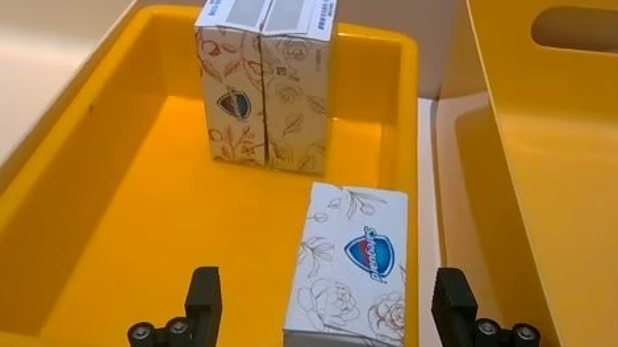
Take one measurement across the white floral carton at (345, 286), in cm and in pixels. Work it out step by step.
Physical span ≈ 3.4 cm
Opposite edges: (293, 281), (404, 293)
Span in the image = √((404 - 293)² + (293 - 281)²) = 112 px
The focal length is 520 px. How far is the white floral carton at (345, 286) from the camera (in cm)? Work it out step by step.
Depth = focal length × physical span / span in the image = 520 × 3.4 / 112 = 15.8 cm
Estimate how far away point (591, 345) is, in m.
0.269
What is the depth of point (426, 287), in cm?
28.0
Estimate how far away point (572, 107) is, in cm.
37.0
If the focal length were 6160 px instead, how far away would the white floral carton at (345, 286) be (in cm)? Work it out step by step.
Depth = focal length × physical span / span in the image = 6160 × 3.4 / 112 = 187.0 cm
